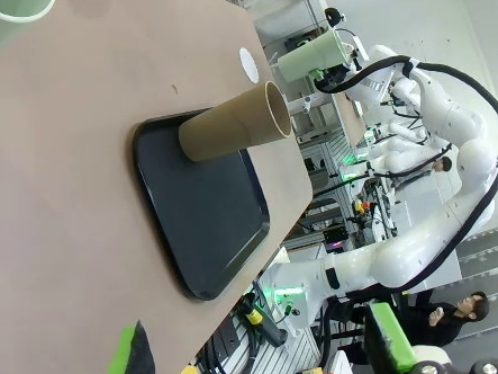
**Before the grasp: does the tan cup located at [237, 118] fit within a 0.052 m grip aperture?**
No

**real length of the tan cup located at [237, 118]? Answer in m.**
0.171 m

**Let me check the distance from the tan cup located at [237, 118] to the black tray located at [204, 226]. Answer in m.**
0.174 m

